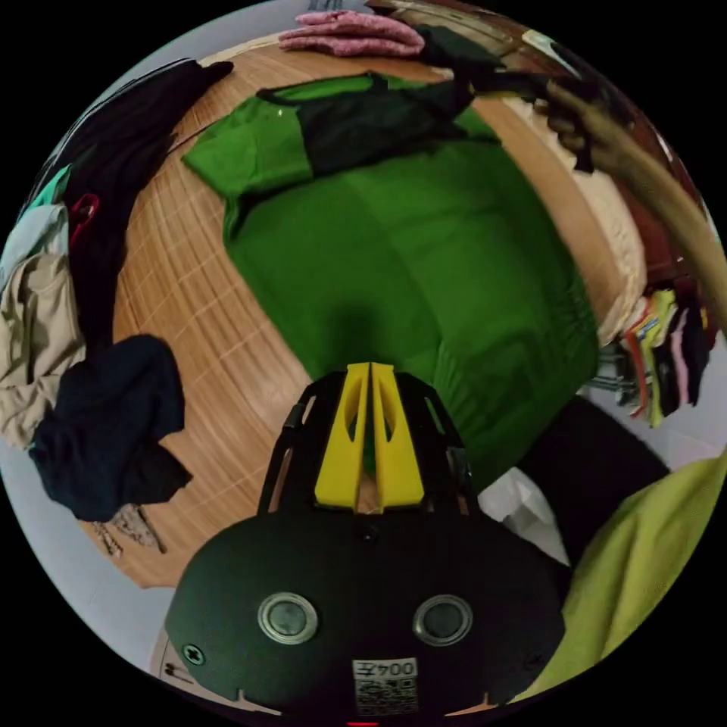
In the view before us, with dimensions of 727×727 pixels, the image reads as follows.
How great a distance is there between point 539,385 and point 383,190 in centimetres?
34.0

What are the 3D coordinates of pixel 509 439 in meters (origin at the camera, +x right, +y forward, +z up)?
(0.207, 0.259, -0.100)

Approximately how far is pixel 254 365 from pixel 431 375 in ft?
0.64

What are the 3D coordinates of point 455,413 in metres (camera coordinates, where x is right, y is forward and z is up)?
(0.108, 0.243, -0.051)

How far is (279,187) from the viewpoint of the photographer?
0.611ft

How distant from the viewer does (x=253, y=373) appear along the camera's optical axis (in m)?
0.21

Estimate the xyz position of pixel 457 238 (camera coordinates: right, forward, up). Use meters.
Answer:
(0.112, 0.221, 0.163)

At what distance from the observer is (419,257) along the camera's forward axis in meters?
0.22

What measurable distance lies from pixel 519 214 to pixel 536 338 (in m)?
0.20

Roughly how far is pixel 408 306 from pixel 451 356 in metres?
0.08

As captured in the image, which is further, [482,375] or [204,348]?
[482,375]

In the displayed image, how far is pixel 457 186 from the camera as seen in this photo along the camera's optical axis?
21.1 cm

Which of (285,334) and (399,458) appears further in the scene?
(285,334)

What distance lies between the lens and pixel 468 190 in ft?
0.70

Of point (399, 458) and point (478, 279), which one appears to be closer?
point (399, 458)

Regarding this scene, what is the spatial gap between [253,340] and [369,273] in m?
0.14

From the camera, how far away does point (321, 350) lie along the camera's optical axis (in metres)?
0.22

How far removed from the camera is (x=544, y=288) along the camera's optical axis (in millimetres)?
244

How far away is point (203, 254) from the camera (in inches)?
7.38

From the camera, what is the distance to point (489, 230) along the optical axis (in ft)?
0.74

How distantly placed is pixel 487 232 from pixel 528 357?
181mm
